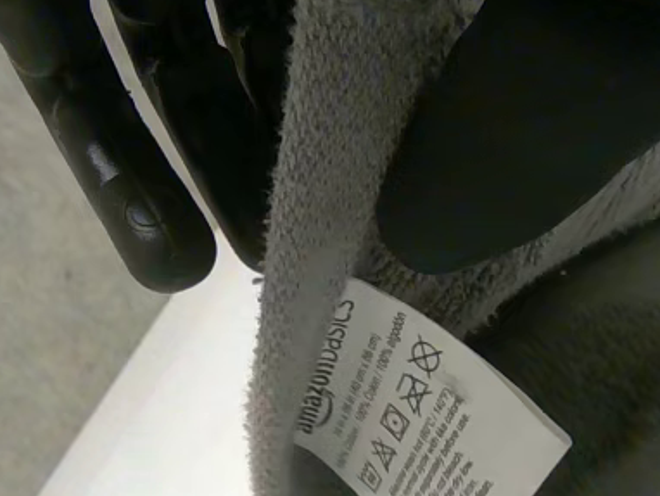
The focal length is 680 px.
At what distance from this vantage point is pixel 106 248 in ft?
2.336

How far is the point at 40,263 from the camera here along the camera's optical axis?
68.7 centimetres

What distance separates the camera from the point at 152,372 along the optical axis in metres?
0.620

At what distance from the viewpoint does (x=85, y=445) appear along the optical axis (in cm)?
65.3

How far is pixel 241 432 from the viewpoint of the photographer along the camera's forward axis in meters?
0.391

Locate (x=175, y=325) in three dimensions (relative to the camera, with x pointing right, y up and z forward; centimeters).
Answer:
(-14.9, -7.6, 65.8)

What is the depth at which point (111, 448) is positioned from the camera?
1.889 ft

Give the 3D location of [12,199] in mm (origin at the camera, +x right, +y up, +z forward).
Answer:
(-311, 47, 675)

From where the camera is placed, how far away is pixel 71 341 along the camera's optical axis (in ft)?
2.293

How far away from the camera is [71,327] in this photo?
2.293ft

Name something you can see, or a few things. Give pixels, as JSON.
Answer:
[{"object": "white care label", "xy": [425, 439]}]

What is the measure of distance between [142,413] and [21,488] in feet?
0.727
